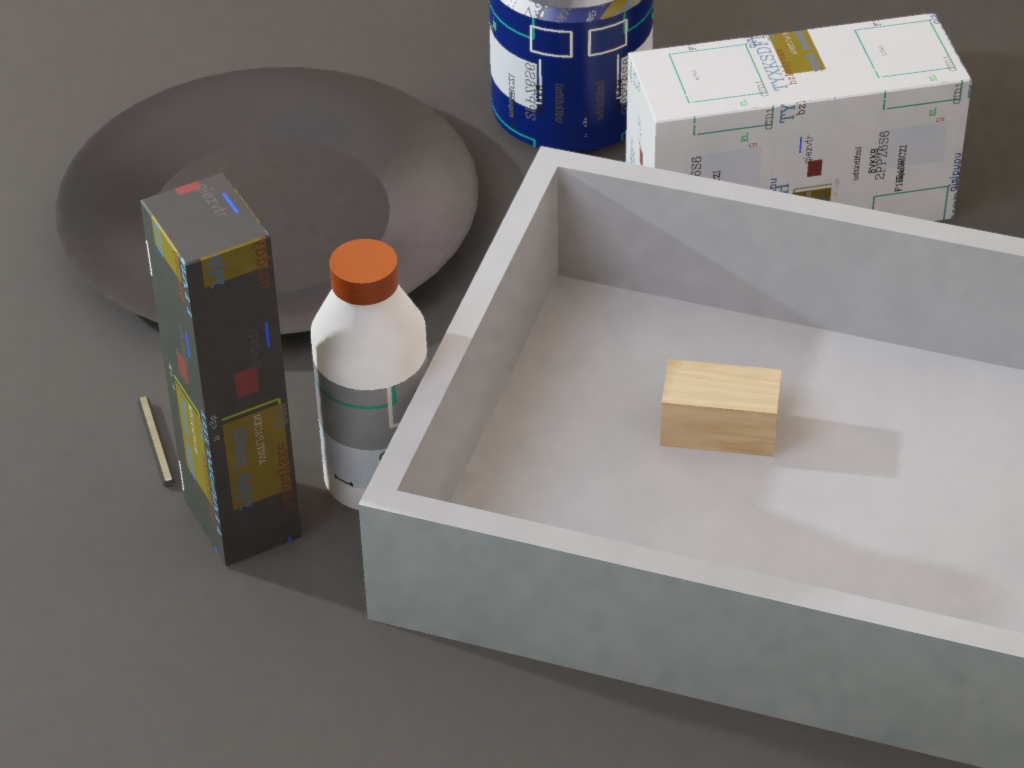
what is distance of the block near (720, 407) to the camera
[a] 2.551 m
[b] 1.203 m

b

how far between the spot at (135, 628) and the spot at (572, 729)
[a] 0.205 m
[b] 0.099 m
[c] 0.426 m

a

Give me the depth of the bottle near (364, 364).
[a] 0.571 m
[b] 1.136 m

b

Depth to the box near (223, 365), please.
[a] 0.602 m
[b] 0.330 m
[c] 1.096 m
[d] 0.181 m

c

